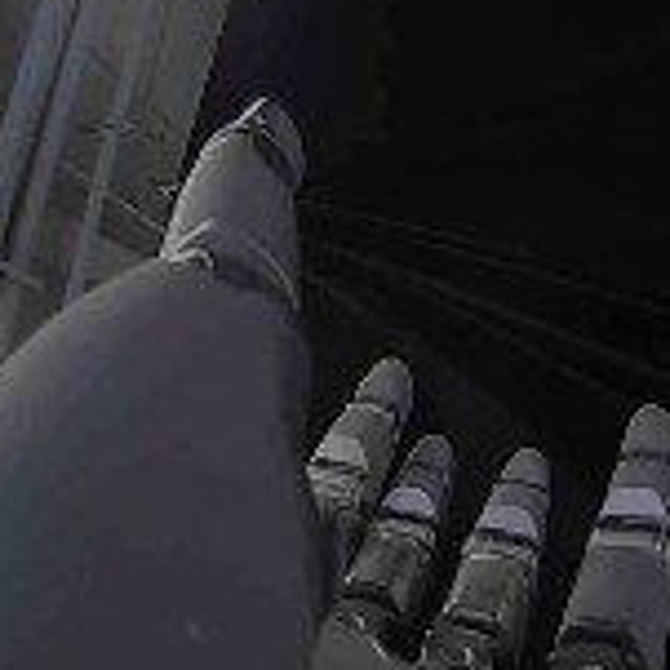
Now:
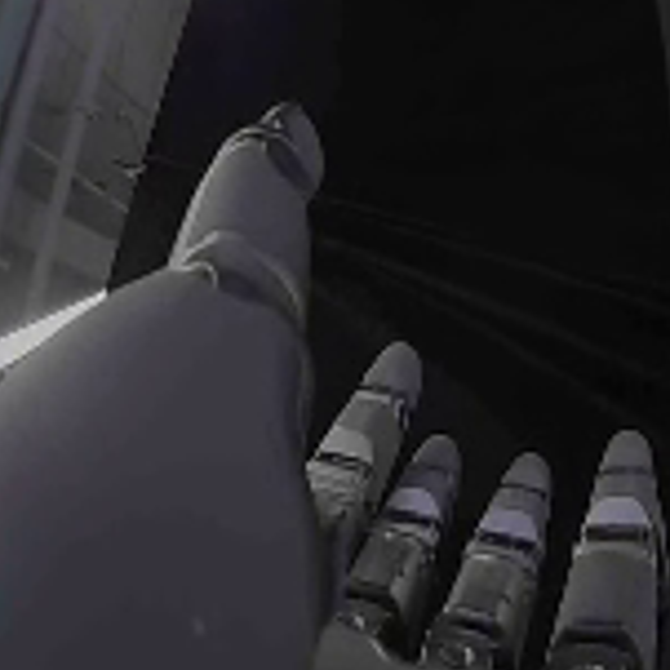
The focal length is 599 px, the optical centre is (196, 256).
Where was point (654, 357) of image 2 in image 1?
out of view
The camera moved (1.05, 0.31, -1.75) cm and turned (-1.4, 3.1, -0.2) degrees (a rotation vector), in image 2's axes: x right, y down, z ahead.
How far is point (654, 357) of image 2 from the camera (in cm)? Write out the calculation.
Same point in image 1: out of view, so can't triangulate
Depth ≈ 83.5 cm
